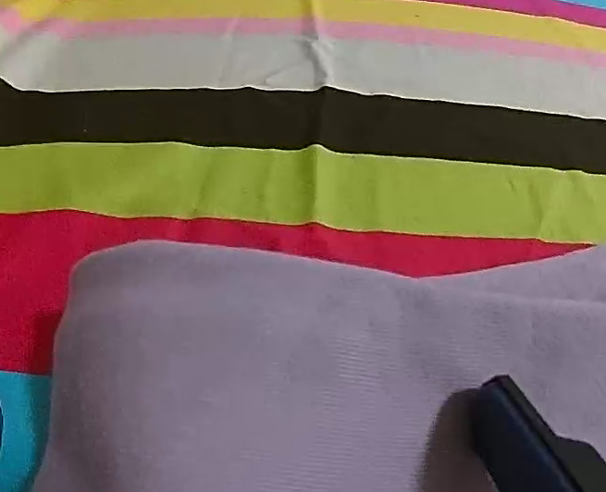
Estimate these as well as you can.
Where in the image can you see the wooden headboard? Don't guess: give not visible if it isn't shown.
not visible

What depth does the camera see pixel <426, 288> at?
The camera is 13.3 centimeters from pixel <426, 288>.

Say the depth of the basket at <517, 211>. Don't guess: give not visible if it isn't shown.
not visible

How far off is pixel <433, 147> from whoever took this picture?
Estimated at 23.8 centimeters.

Verify: the striped bedsheet at <149, 172> has smaller depth from the camera than pixel <60, 436>. (yes/no)
Don't guess: give not visible if it isn't shown.
no

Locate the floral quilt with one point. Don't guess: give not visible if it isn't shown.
not visible

